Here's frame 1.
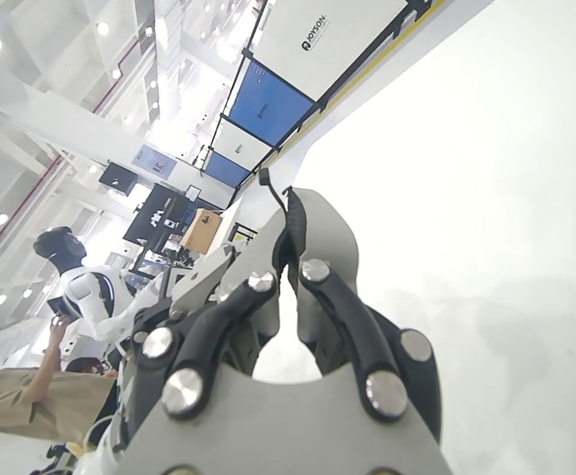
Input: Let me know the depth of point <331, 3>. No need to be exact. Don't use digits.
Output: One hundred sixty-seven centimetres
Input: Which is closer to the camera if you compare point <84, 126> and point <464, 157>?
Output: Point <464, 157>
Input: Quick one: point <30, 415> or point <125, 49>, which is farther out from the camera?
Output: Point <125, 49>
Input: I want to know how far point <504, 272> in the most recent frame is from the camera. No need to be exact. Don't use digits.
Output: Seventeen centimetres
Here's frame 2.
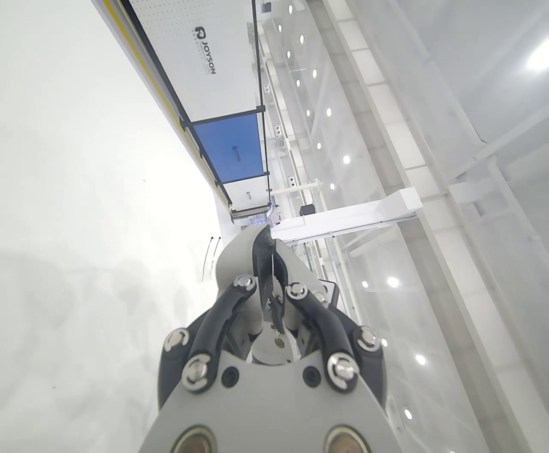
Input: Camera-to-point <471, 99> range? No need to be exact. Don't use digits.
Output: Two hundred twenty-three centimetres
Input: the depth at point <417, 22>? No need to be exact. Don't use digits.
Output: Two hundred fifty-eight centimetres
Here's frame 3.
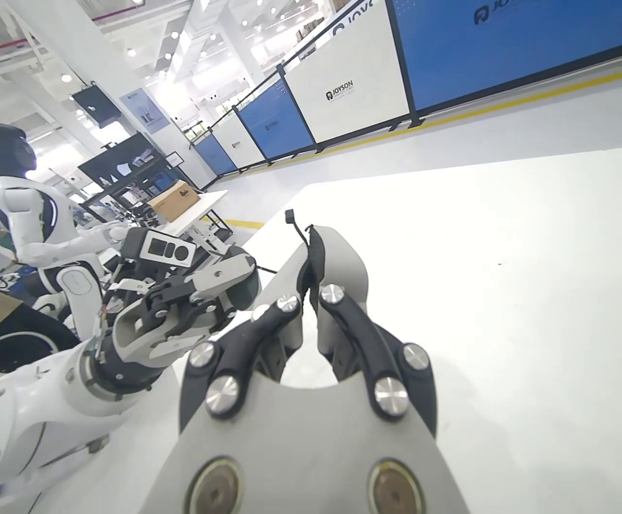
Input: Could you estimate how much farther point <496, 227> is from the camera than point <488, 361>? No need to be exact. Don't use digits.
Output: Nine centimetres
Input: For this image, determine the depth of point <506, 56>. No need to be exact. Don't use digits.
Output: One hundred forty-five centimetres
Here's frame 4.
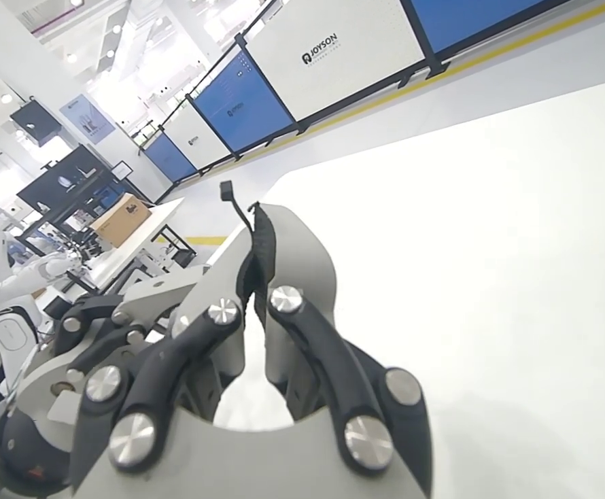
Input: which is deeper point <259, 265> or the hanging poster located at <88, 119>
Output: The hanging poster located at <88, 119>
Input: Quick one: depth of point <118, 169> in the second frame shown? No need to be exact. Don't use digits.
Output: Twenty-three centimetres
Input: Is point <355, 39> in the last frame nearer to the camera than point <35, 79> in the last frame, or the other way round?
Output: Point <355, 39> in the last frame
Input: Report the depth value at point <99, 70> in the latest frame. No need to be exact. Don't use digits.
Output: Four hundred twenty-five centimetres
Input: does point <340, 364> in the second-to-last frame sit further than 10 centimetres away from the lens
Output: No
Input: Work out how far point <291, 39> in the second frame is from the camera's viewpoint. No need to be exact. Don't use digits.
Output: Four hundred fifty-three centimetres
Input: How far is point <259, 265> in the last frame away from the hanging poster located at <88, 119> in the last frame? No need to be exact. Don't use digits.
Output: Four hundred eight centimetres
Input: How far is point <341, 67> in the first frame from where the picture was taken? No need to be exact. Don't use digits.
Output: Two hundred six centimetres
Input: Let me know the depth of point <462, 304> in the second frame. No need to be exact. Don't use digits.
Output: Two hundred twenty-four centimetres
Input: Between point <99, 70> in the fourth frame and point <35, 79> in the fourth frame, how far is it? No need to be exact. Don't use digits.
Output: One hundred ninety-two centimetres
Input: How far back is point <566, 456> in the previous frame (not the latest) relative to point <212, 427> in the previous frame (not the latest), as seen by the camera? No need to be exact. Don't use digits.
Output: Nine centimetres
